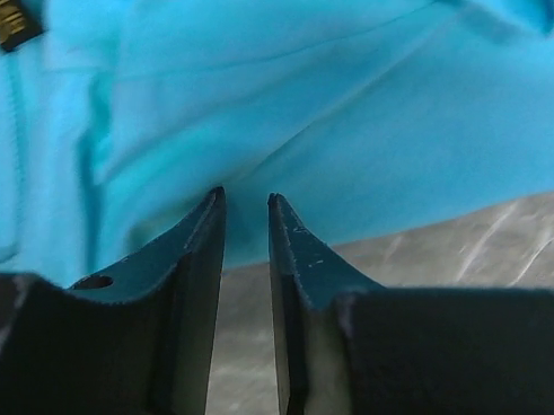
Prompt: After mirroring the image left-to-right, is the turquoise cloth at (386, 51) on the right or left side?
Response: left

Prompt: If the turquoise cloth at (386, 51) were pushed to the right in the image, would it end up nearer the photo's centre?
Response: no

